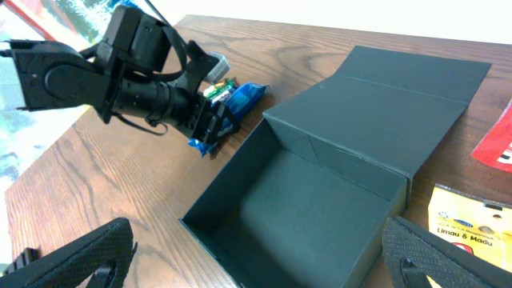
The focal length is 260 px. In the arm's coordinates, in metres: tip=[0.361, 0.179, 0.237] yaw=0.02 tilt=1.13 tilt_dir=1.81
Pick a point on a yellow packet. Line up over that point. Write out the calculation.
Yellow packet: at (470, 220)
Spot straight below the gripper: below the picture
Error right in the picture: about 0.129 m
Error up in the picture: about 0.064 m
Picture right, in the arm's axes = (cos(yaw), sin(yaw)) = (cos(0.02), sin(0.02)) = (1.000, 0.020)
Picture up, in the arm's axes = (-sin(yaw), cos(yaw)) = (-0.020, 1.000)
Move = error right * picture right + error up * picture up = 0.129 * (1.000, 0.020) + 0.064 * (-0.020, 1.000) = (0.128, 0.067) m
Target = tip + move = (0.361, 0.179) + (0.128, 0.067) = (0.489, 0.246) m
Distance to move = sqrt(0.128^2 + 0.067^2) = 0.144 m
Lined up already (within 0.02 m)? 0.144 >= 0.02, so no
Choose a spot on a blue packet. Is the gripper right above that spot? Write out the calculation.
Blue packet: at (248, 94)
Spot straight below the gripper: below the picture
Error right in the picture: about -0.109 m
Error up in the picture: about 0.334 m
Picture right, in the arm's axes = (cos(yaw), sin(yaw)) = (cos(0.02), sin(0.02)) = (1.000, 0.020)
Picture up, in the arm's axes = (-sin(yaw), cos(yaw)) = (-0.020, 1.000)
Move = error right * picture right + error up * picture up = -0.109 * (1.000, 0.020) + 0.334 * (-0.020, 1.000) = (-0.116, 0.332) m
Target = tip + move = (0.361, 0.179) + (-0.116, 0.332) = (0.245, 0.511) m
Distance to move = sqrt((-0.116)^2 + 0.332^2) = 0.352 m
Lined up (within 0.02 m)? 0.352 >= 0.02, so no
